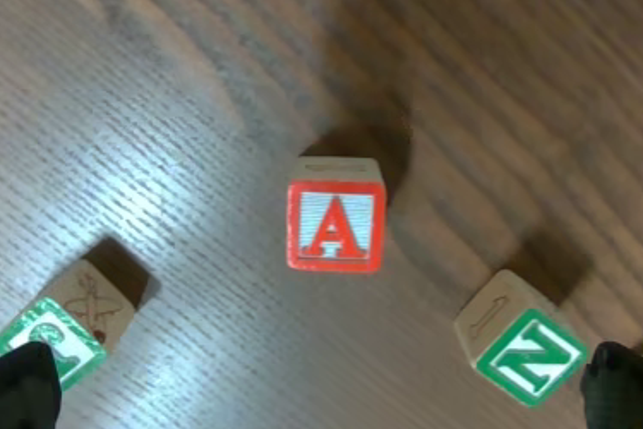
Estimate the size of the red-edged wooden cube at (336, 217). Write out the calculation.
Real span ≈ 3.7 cm
Endpoints: (336, 158), (336, 271)
Span in the image = 271 - 158 = 113 px
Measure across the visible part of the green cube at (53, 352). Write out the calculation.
Real span ≈ 3.0 cm
Endpoints: (16, 317), (81, 378)
Span in the image = sqrt((81 - 16)^2 + (378 - 317)^2) = 89 px
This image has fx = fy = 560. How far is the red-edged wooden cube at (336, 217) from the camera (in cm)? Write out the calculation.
Depth = focal length * real span / span in the image = 560 * 3.7 / 113 = 18.3 cm
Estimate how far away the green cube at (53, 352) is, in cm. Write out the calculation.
Depth = focal length * real span / span in the image = 560 * 3.0 / 89 = 18.9 cm
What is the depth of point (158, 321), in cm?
21.9
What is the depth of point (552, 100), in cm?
19.2
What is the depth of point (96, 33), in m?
0.189
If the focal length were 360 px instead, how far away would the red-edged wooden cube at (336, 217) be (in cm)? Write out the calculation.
Depth = focal length * real span / span in the image = 360 * 3.7 / 113 = 11.8 cm
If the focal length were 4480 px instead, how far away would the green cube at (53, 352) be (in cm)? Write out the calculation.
Depth = focal length * real span / span in the image = 4480 * 3.0 / 89 = 151.0 cm
